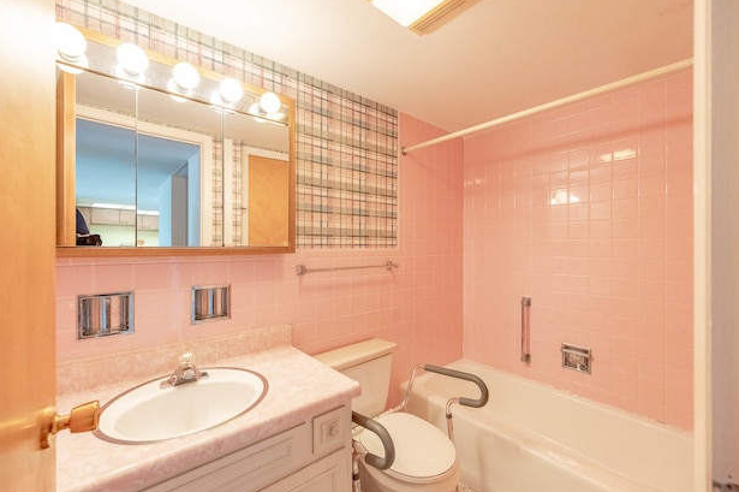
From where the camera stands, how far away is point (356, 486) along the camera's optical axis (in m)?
1.09

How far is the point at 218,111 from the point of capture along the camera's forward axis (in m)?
1.24

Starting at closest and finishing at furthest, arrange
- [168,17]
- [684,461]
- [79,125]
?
[79,125] → [168,17] → [684,461]

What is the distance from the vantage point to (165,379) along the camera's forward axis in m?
1.06

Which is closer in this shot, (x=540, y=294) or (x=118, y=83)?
(x=118, y=83)

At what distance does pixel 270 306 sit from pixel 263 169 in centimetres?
64

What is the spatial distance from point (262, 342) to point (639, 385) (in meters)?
2.04

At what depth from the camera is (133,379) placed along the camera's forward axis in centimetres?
107

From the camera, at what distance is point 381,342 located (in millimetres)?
1722

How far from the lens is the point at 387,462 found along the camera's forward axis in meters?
1.06

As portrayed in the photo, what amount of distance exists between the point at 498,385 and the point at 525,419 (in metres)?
0.25

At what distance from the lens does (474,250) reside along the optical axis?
240 cm

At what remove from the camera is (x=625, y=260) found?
1.71 m

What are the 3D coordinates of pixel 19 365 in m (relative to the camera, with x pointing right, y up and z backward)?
(-0.41, -0.14, -0.35)

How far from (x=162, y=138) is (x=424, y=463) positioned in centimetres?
167

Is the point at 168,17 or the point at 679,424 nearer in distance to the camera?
the point at 168,17

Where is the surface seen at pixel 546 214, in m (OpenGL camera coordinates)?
(1.19, 0.21, -2.01)

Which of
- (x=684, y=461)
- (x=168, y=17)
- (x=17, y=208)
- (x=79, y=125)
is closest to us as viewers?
(x=17, y=208)

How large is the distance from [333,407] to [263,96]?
4.26 ft

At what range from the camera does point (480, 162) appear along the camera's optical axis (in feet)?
7.72

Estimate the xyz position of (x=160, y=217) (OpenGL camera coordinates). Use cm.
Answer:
(-77, 11, -110)

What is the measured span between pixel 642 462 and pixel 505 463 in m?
0.76

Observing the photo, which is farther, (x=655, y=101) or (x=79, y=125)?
(x=655, y=101)
